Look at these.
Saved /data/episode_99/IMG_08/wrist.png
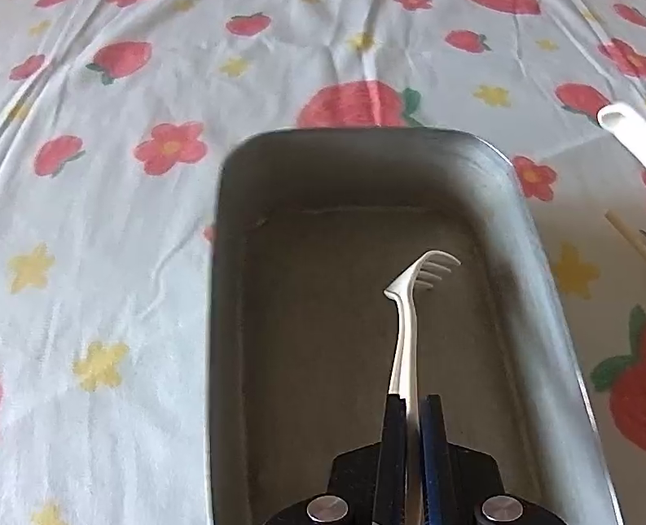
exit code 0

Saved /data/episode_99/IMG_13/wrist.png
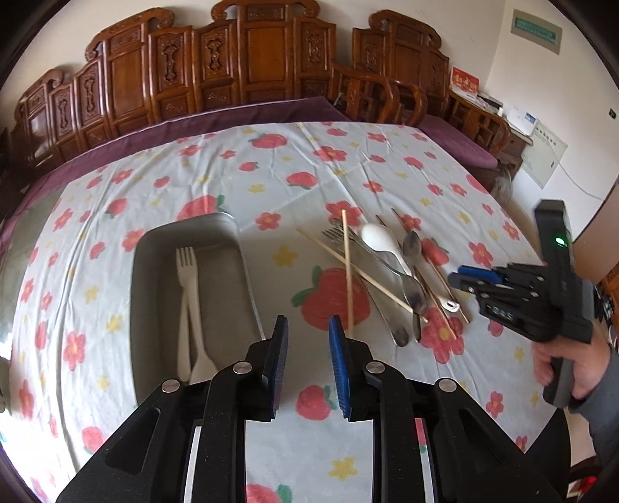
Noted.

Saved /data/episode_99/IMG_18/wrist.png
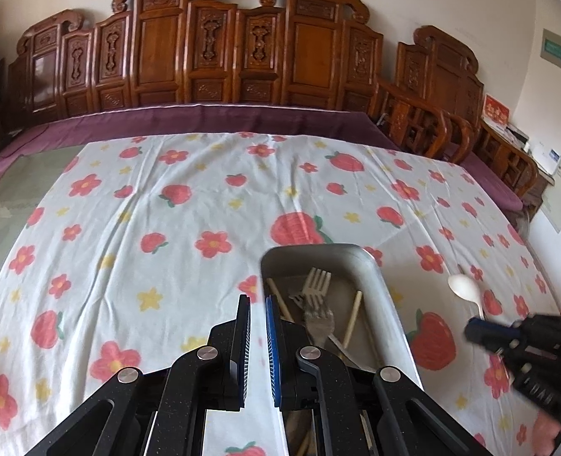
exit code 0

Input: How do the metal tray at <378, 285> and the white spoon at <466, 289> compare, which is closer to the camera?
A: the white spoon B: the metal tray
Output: B
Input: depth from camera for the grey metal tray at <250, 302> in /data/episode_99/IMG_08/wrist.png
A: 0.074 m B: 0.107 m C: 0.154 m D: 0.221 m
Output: D
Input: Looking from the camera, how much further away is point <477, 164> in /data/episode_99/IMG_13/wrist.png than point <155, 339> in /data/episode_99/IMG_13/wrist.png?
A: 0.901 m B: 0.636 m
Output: B
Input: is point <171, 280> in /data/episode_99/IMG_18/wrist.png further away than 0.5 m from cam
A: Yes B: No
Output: B
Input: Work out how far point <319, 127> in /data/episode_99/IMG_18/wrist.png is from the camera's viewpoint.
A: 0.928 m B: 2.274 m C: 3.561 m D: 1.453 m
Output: A
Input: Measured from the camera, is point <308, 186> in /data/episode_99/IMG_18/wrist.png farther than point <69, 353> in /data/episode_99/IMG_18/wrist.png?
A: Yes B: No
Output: A
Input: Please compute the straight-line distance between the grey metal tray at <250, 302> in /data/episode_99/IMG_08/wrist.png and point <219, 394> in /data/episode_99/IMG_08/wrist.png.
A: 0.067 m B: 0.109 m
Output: A
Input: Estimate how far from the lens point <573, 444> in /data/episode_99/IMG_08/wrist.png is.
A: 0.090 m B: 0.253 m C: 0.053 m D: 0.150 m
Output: D
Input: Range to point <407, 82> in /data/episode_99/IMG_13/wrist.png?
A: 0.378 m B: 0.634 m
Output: B
